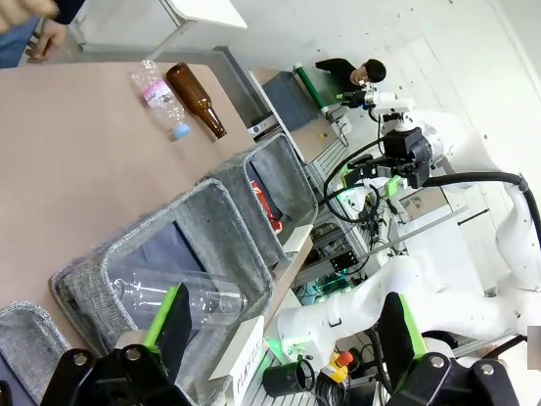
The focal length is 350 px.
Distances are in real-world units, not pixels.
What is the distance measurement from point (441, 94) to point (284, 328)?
3.46 m

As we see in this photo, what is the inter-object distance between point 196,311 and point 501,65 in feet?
13.06

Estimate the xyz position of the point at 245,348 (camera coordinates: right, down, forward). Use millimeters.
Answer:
(-35, 203, 466)

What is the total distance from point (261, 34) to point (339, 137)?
6.161 ft

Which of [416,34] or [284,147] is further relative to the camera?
[416,34]

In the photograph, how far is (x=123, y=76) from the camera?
0.63m

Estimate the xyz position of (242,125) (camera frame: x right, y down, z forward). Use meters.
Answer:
(-0.078, -0.214, 0.965)

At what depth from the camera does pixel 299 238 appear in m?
0.78

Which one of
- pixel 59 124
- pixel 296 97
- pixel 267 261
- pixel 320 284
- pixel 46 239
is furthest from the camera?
pixel 320 284

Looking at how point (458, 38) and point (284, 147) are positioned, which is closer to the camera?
point (284, 147)

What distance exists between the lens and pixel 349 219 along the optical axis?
6.288 ft

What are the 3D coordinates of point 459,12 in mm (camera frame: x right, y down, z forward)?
(2042, -2066, 3064)

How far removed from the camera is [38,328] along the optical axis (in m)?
0.25

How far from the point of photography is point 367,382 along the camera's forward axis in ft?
3.44

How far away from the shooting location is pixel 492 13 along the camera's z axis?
2907mm

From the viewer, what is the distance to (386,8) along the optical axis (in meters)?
3.34

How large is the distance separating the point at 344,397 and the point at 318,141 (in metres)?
1.55

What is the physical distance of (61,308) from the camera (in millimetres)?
358

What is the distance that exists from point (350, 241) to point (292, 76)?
97.7 cm

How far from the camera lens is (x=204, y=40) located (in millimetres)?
3216

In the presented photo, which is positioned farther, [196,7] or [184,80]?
[196,7]

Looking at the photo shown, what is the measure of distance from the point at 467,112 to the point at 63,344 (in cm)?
401.1

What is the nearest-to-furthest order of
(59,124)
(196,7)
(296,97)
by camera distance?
(59,124)
(196,7)
(296,97)
